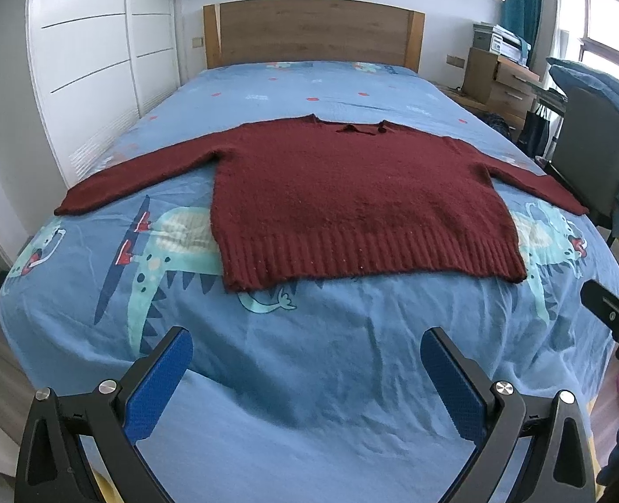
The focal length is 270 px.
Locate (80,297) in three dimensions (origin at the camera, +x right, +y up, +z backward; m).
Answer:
(-0.261, -0.054, -0.226)

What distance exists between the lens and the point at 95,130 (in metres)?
0.874

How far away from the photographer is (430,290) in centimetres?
25.9

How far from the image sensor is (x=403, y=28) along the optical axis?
4.188ft

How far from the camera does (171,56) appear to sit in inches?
55.41

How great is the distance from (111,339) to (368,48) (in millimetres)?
1962

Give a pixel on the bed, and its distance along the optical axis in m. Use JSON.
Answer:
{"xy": [303, 414], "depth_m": 0.188}

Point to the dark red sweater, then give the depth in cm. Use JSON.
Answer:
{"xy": [356, 199], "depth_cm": 36.2}

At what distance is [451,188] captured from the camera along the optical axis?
393 mm

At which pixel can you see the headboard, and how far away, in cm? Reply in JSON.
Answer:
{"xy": [312, 30], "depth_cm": 133.8}

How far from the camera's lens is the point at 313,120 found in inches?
22.78

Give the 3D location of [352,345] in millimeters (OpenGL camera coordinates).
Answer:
(37, -81, -223)

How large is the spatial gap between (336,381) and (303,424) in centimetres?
4.5

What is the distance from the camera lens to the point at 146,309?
235 mm

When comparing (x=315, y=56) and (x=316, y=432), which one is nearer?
(x=316, y=432)

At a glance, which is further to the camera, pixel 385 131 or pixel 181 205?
pixel 385 131

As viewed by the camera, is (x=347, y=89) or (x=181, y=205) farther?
(x=347, y=89)

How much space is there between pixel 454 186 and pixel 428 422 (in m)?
0.360

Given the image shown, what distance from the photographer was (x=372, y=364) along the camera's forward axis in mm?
212

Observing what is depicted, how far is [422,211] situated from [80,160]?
1277 mm
